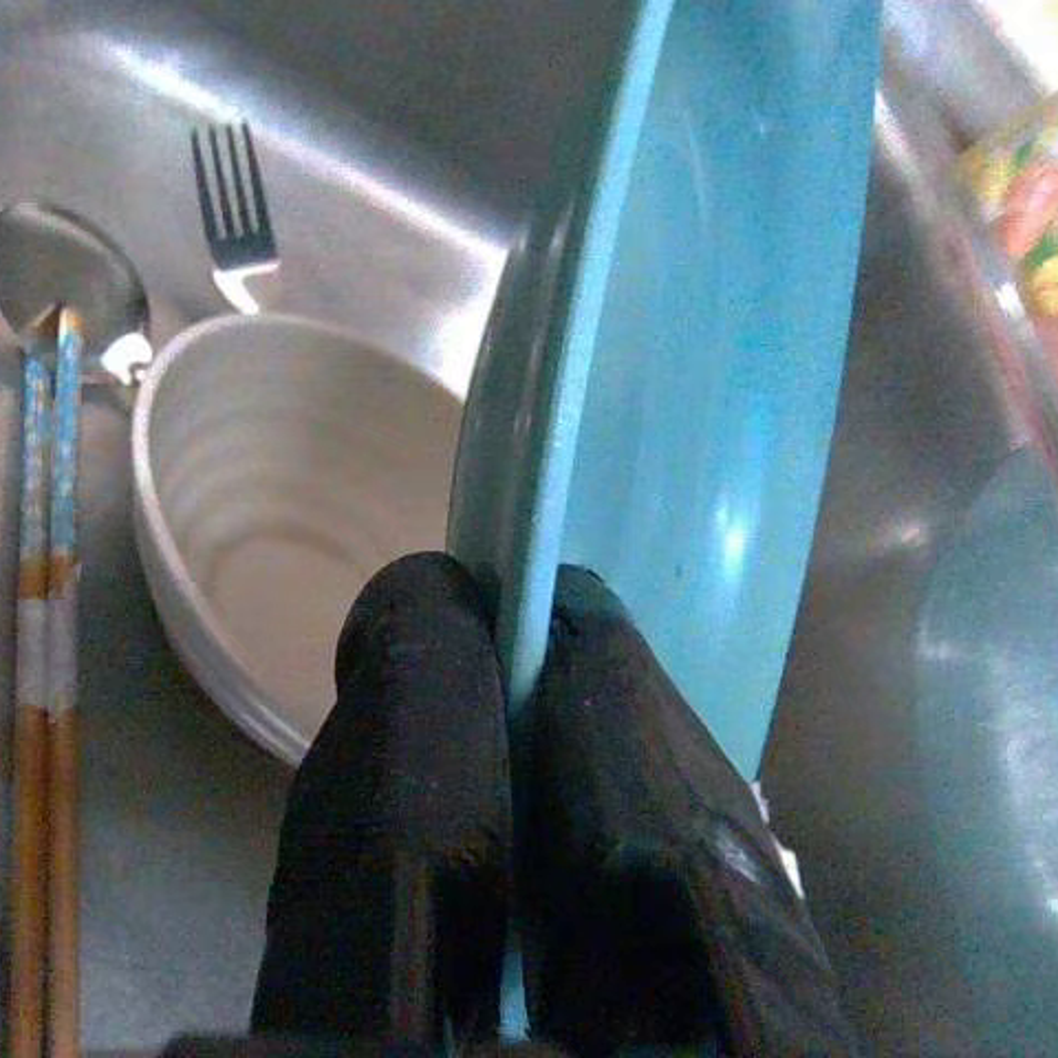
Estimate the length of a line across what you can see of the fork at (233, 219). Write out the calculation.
Real size ≈ 2.3 cm
Endpoints: (202, 225), (268, 213)
Apparent size = √((268 − 202)² + (225 − 213)²) = 67 px
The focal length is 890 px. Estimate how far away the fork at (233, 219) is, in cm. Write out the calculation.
Distance from the camera = focal length × real size / apparent size = 890 × 2.3 / 67 = 30.6 cm
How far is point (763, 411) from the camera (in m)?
0.222
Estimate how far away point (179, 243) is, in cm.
28.1
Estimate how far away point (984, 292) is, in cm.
30.3
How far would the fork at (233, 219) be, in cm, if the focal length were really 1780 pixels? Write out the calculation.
Distance from the camera = focal length × real size / apparent size = 1780 × 2.3 / 67 = 61.1 cm
